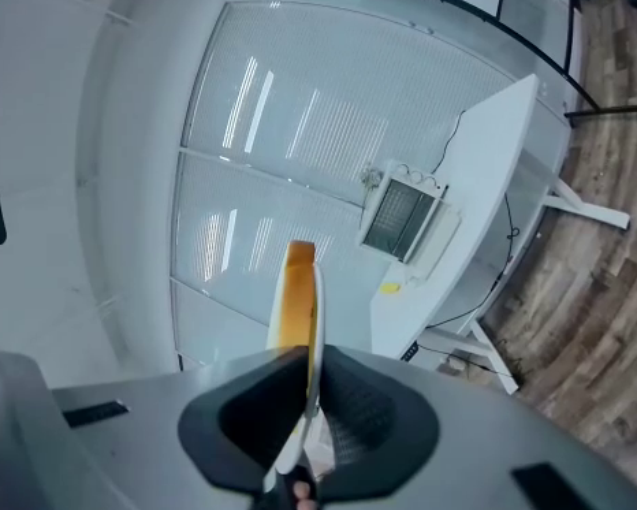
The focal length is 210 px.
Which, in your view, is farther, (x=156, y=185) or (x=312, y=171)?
(x=156, y=185)

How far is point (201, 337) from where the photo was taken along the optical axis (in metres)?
1.897

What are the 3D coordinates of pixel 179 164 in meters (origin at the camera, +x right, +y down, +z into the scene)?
(-1.015, -0.654, 1.252)

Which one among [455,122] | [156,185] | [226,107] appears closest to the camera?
[455,122]

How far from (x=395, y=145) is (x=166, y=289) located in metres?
2.240

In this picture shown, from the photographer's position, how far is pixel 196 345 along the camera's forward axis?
6.513ft

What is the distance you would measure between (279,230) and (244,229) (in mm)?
261

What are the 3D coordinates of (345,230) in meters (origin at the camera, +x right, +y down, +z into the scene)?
(0.157, -0.144, 1.203)

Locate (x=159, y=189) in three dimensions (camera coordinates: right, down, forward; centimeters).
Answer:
(-126.5, -51.1, 134.0)

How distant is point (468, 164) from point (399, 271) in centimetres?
57.8

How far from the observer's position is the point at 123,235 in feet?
5.309

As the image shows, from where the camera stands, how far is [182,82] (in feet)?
3.281

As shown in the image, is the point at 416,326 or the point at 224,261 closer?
the point at 416,326

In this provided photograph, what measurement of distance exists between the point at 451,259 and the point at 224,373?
68.6 cm

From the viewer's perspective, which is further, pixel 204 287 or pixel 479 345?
pixel 204 287

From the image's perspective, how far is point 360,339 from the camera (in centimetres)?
147.5

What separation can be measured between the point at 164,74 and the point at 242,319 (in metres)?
2.053

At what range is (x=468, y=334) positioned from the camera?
1.304 metres

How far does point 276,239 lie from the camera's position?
131.6 centimetres

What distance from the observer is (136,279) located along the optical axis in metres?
1.812

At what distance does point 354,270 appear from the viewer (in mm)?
1281

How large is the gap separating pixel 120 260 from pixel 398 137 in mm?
2844

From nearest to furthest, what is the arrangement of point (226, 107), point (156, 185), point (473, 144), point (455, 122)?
point (473, 144)
point (455, 122)
point (226, 107)
point (156, 185)
